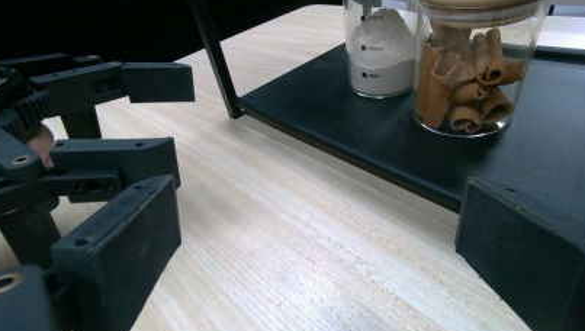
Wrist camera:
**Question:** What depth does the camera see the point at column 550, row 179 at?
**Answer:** 17.6 centimetres, roughly.

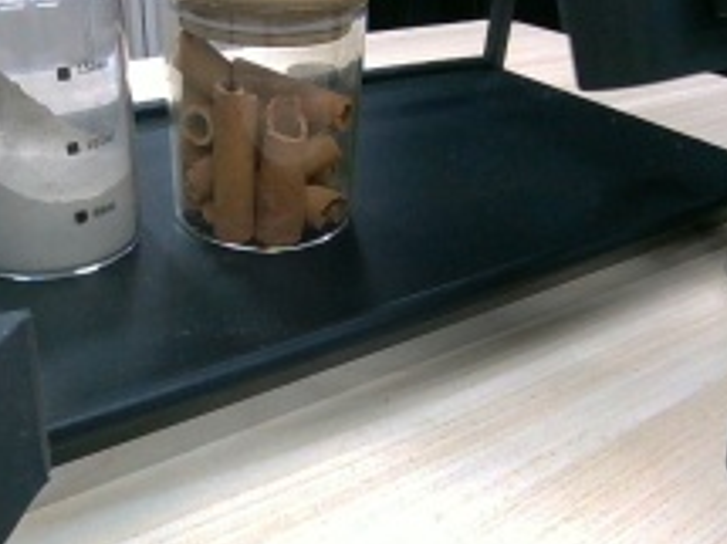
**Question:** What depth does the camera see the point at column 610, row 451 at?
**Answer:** 19.7 centimetres, roughly.

